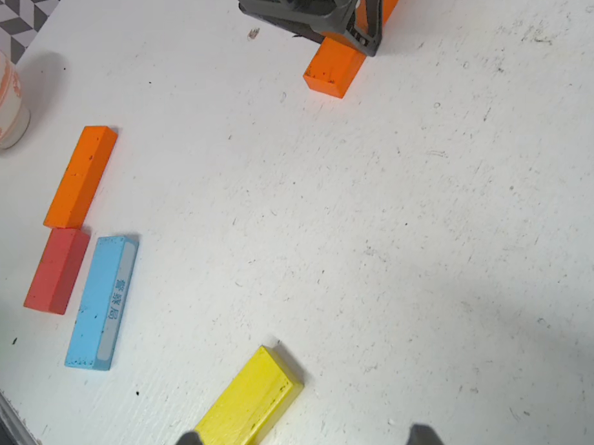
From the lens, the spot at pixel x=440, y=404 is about 20.5 centimetres away.
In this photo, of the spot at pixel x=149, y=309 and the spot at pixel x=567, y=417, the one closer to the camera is the spot at pixel x=567, y=417.
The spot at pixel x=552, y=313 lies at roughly 20.2 centimetres from the camera.
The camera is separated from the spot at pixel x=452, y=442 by 19.8 centimetres.
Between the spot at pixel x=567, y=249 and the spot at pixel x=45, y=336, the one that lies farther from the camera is the spot at pixel x=45, y=336.
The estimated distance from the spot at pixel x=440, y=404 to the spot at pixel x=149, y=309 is 18.1 centimetres.
